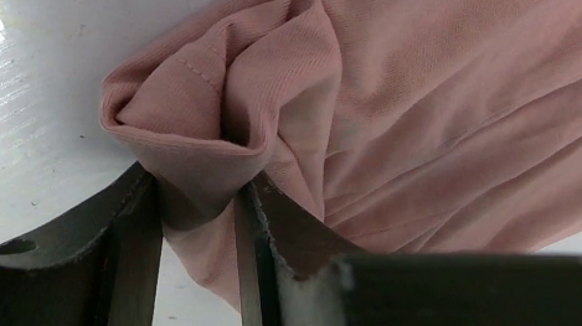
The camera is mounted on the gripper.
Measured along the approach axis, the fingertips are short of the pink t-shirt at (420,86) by 21 millimetres.
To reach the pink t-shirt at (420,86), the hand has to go right.
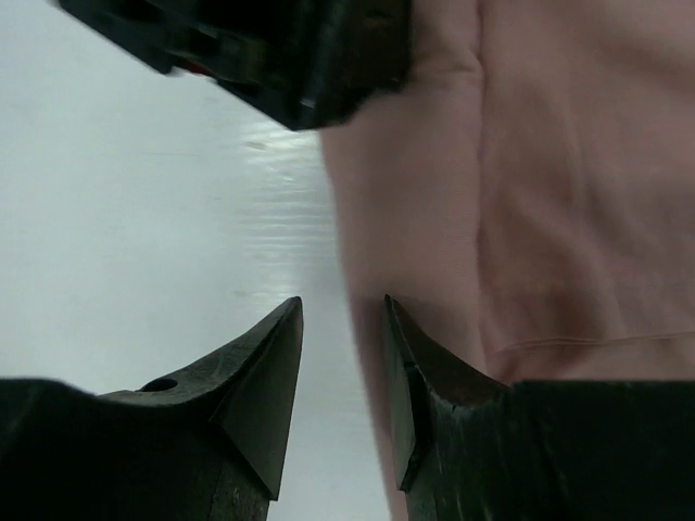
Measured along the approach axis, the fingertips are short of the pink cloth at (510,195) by 51 millimetres.
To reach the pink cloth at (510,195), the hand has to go right.
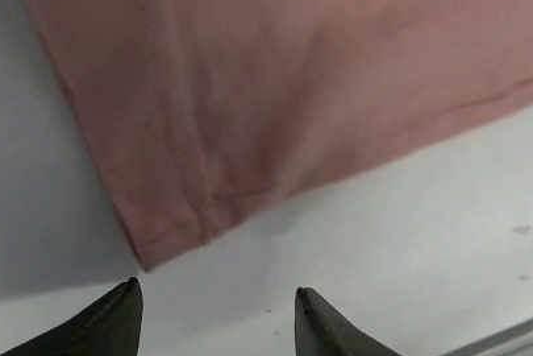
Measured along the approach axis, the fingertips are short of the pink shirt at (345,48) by 41 millimetres.
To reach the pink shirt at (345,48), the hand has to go right.
